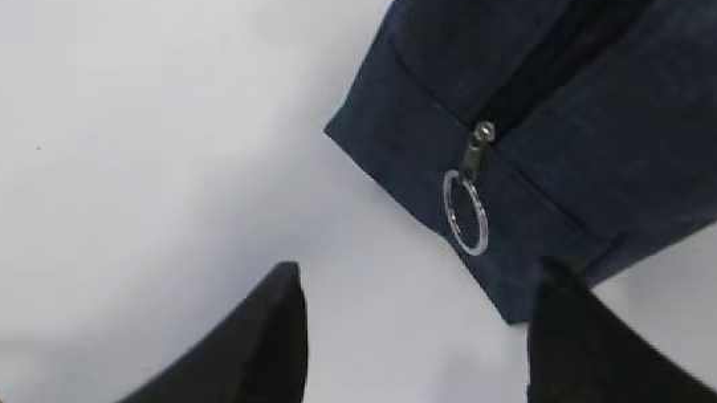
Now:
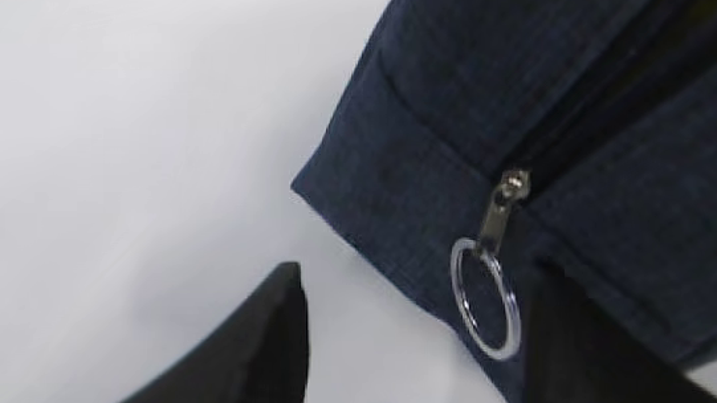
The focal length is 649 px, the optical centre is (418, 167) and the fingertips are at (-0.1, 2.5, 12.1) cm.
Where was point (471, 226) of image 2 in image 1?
[455, 160]
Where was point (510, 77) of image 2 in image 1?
[480, 58]
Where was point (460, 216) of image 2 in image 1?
[447, 153]
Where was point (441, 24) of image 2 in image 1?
[433, 21]
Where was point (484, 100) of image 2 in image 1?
[463, 72]
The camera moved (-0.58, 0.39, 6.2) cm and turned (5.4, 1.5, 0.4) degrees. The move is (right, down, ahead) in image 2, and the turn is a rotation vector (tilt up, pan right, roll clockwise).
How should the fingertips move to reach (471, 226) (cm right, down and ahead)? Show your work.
Same point in image 1: (455, 160)
Lens distortion: small
With the camera's turn undone = (455, 160) rotated by (-5.4, -1.5, -0.4) degrees = (438, 221)
Parallax in x = 438 - 471 = -33 px
Pixels from centre = 438 - 418 = 20 px
Depth = (focal length * move right - pixels from centre * move ahead) / parallax = (649 * (-0.58) - 20 * 6.2) / (-33) = (-376.42 - 124) / (-33) = -500.42 / (-33) = 15.2 cm
Right of the camera = (x - centre x) * depth / focal length = (471 - 418) * 15.2 / 649 = 1.2 cm
Down from the camera = (y - centre y) * depth / focal length = (226 - 167) * 15.2 / 649 = 1.4 cm
From the fingertips = (right, down, depth) - fingertips = (1.2, 1.4, 15.2) - (-0.1, 2.5, 12.1) = (1.3, -1.1, 3.1) cm
Is that point where the fingertips would close? no
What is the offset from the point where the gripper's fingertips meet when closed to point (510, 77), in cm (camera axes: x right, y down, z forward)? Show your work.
Same point in image 1: (480, 58)
Lens distortion: small
With the camera's turn undone = (480, 58) rotated by (-5.4, -1.5, -0.4) degrees = (462, 120)
Parallax in x = 462 - 510 = -48 px
Pixels from centre = 462 - 418 = 44 px
Depth = (focal length * move right - pixels from centre * move ahead) / parallax = (649 * (-0.58) - 44 * 6.2) / (-48) = (-376.42 - 272.8) / (-48) = -649.22 / (-48) = 13.5 cm
Right of the camera = (x - centre x) * depth / focal length = (510 - 418) * 13.5 / 649 = 1.9 cm
Down from the camera = (y - centre y) * depth / focal length = (77 - 167) * 13.5 / 649 = -1.9 cm
From the fingertips = (right, down, depth) - fingertips = (1.9, -1.9, 13.5) - (-0.1, 2.5, 12.1) = (2.0, -4.4, 1.4) cm
Is that point where the fingertips would close? no
